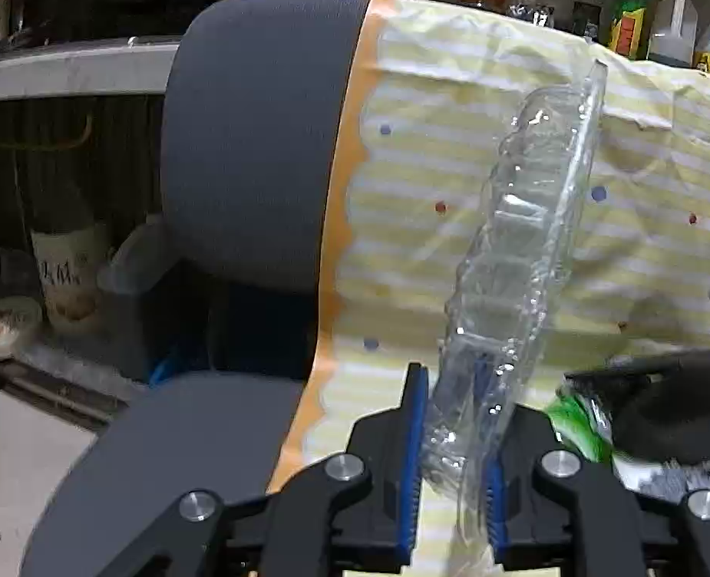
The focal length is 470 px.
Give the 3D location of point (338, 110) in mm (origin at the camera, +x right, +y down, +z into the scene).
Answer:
(-17, -149, 380)

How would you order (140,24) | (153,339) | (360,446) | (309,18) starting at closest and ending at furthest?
(360,446), (309,18), (140,24), (153,339)

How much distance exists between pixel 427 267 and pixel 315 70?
0.653 feet

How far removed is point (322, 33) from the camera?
1.215ft

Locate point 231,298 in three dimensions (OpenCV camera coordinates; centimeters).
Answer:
(-12.4, 1.1, 46.0)

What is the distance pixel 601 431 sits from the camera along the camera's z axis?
276 millimetres

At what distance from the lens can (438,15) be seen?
1.199 ft

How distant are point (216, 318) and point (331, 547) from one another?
421 millimetres

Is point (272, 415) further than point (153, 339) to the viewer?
No

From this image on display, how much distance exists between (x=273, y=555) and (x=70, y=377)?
1030mm

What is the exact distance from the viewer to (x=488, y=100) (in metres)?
0.36

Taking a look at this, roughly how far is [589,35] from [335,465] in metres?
0.84

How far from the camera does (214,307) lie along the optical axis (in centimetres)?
46.1

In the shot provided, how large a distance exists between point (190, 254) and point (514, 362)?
39.5 centimetres

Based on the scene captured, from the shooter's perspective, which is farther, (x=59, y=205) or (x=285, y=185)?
(x=59, y=205)

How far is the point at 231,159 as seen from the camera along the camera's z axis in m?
0.40

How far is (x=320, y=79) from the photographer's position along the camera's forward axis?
1.233 feet

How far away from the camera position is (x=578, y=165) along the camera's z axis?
0.316ft

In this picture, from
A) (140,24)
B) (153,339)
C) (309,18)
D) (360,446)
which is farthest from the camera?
(153,339)

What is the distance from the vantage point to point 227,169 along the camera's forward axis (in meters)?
0.40

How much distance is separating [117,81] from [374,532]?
574 millimetres

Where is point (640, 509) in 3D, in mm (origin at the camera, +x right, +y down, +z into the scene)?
(45, 38, 62)

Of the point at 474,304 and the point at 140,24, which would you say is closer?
the point at 474,304
